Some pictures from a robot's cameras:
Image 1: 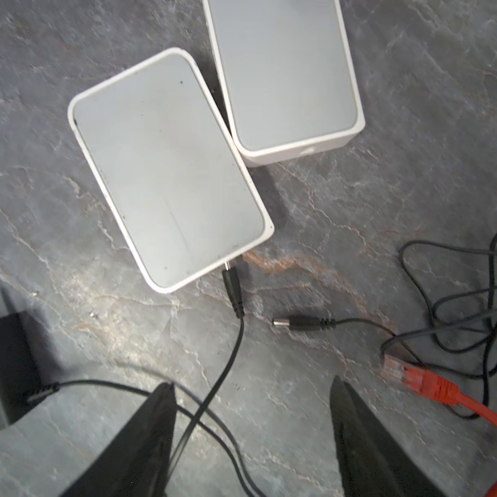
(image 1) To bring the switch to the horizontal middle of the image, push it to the right.
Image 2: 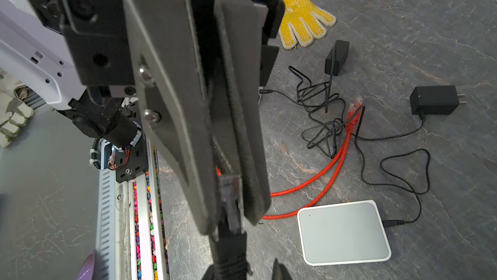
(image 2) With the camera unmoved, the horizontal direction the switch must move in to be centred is left.
